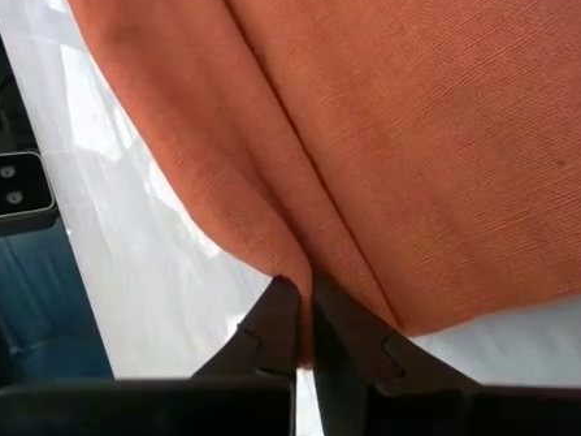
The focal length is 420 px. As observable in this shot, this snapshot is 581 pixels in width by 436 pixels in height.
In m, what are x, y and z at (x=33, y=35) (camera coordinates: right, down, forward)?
(-0.156, -0.110, 0.246)

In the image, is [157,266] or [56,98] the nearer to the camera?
[157,266]

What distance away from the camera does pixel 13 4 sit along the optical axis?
26.2cm

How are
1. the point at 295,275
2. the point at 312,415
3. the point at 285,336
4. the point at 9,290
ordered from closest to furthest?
the point at 285,336 → the point at 295,275 → the point at 312,415 → the point at 9,290

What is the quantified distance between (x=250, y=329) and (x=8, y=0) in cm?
31.0

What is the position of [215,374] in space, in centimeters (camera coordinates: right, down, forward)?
(-1.1, 2.2, 5.8)

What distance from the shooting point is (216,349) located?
0.164 meters

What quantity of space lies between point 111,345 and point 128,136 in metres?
0.127

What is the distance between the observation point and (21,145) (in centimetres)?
27.2

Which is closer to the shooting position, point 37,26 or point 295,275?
point 295,275

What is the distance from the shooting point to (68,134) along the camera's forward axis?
0.764 feet

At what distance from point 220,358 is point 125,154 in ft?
0.495

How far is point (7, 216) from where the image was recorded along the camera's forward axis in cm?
24.6

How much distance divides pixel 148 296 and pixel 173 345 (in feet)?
0.087

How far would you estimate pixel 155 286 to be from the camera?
0.191 m

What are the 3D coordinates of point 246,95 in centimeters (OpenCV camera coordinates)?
(-1.3, -3.6, 12.5)

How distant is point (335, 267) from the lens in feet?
0.365

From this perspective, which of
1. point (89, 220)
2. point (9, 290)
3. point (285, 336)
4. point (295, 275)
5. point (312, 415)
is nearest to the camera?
point (285, 336)

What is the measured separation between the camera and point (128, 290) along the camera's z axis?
0.693 feet

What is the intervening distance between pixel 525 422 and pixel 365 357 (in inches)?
1.21

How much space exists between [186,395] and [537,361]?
0.079 metres

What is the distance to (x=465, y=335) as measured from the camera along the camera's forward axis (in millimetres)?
97

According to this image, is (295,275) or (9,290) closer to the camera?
(295,275)
